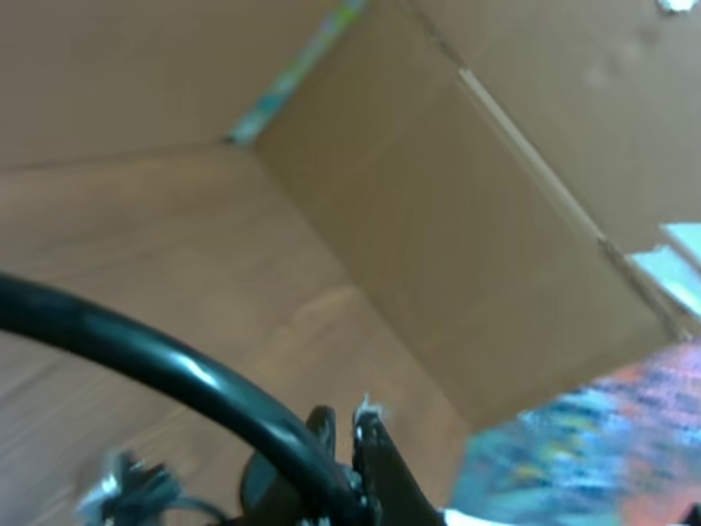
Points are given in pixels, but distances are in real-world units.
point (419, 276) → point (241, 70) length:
52.0 cm
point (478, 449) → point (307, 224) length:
63.9 cm
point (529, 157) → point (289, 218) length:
49.0 cm
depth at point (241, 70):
82.3 cm
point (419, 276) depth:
98.9 cm
